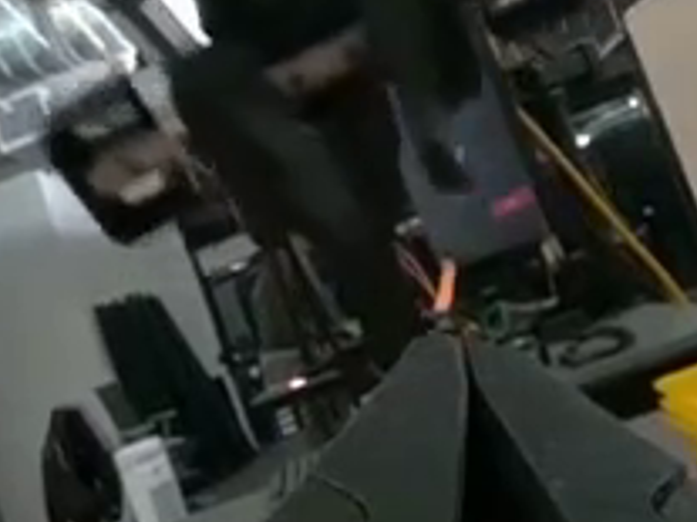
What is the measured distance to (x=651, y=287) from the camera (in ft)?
5.045

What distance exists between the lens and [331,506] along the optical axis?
0.232 ft

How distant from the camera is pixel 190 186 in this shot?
366 mm

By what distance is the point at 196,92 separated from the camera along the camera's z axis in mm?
338

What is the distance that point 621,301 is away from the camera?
1551mm

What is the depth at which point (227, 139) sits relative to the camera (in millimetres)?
341

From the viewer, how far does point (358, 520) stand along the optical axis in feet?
0.225

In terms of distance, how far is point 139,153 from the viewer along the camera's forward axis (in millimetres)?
355
